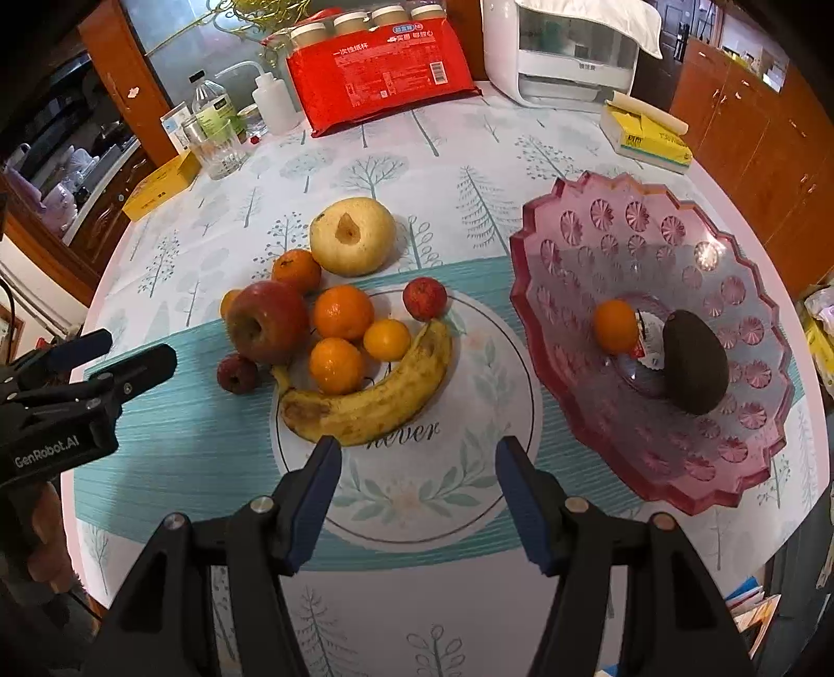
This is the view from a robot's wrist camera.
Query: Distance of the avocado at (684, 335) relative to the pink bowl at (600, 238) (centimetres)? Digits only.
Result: 11
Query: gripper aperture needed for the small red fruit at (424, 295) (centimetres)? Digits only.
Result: 3
